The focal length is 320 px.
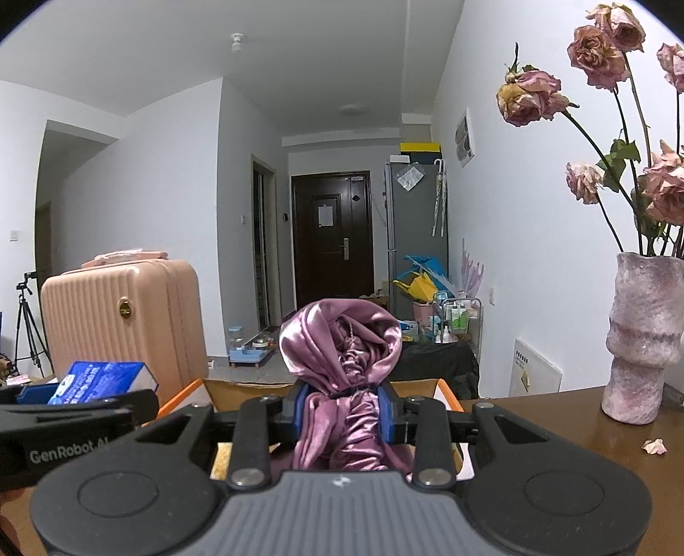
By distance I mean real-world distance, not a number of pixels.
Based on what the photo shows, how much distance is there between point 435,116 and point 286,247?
268.0cm

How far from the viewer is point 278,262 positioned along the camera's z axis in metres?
4.015

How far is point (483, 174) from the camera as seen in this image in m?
1.626

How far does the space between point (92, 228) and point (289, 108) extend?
8.795ft

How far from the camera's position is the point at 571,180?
34.5 cm

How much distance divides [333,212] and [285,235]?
2.602ft

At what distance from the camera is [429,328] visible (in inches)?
93.54

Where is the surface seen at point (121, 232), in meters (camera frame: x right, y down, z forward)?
(-2.263, -0.779, 2.612)

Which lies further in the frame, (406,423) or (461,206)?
(461,206)

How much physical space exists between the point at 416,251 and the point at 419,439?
2.884 meters

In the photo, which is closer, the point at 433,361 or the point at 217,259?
the point at 433,361

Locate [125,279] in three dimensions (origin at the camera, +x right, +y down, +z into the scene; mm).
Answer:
(-288, -39, 350)

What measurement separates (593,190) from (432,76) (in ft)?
9.053

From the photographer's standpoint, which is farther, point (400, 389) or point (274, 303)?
point (274, 303)

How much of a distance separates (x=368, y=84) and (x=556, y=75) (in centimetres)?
261.8

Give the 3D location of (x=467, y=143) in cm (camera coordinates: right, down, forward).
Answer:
(80.7, -107.3, 175.1)

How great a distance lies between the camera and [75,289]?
362mm

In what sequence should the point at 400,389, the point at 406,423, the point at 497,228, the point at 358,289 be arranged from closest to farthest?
the point at 406,423
the point at 400,389
the point at 497,228
the point at 358,289

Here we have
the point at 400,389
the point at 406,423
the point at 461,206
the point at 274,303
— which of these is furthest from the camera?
the point at 274,303

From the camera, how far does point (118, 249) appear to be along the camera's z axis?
265.0 centimetres

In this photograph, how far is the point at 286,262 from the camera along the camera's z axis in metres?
4.437

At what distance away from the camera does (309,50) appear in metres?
2.015

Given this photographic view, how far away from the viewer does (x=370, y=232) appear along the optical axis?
4580 millimetres
